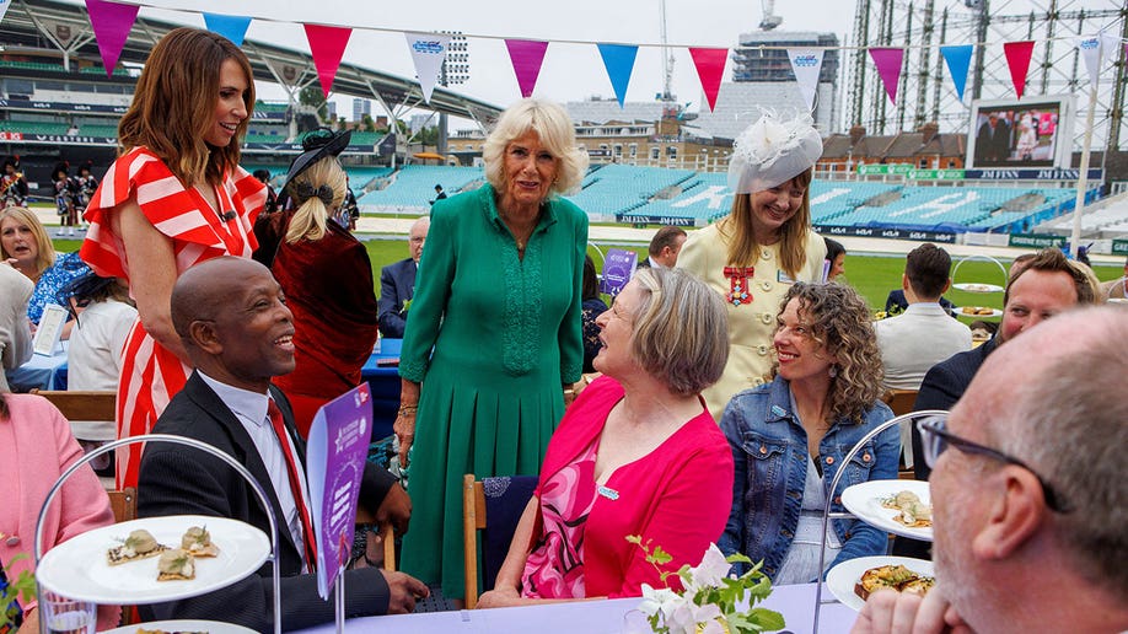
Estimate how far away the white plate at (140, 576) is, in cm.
120.9
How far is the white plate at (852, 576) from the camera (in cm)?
169.2
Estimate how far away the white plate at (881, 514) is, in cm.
162.8
